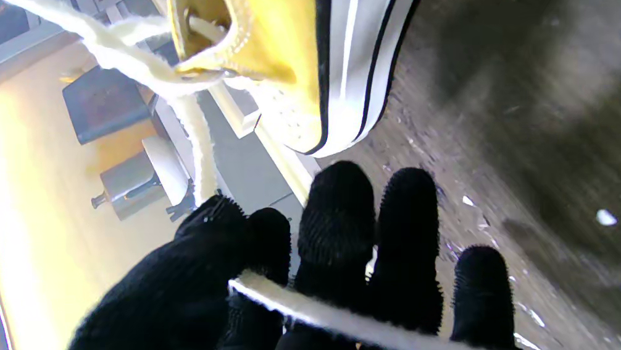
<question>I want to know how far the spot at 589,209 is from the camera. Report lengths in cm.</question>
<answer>8.8 centimeters</answer>
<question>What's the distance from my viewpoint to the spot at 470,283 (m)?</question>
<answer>0.106 meters</answer>
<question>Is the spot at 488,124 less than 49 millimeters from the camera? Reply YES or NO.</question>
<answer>NO</answer>
